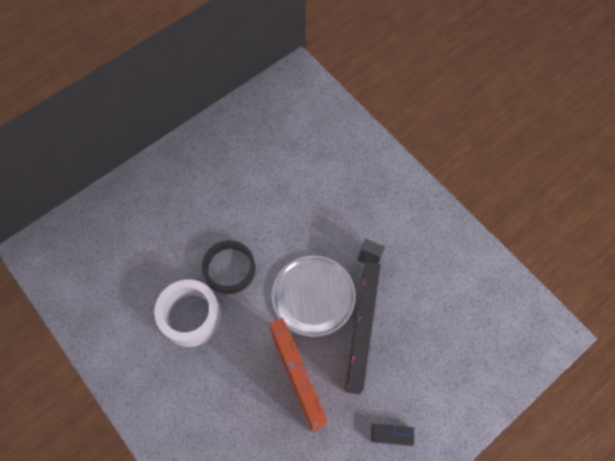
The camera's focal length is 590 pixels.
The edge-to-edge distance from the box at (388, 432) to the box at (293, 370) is 7 centimeters.
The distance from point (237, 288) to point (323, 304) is 15 centimeters.
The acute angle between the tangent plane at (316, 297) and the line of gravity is 90 degrees.
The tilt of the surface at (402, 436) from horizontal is 0 degrees.
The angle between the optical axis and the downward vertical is 22 degrees.
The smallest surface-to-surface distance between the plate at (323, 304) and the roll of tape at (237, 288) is 4 centimeters.
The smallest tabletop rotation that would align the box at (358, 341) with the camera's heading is 9 degrees.
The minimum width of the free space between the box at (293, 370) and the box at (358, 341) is 5 centimeters.
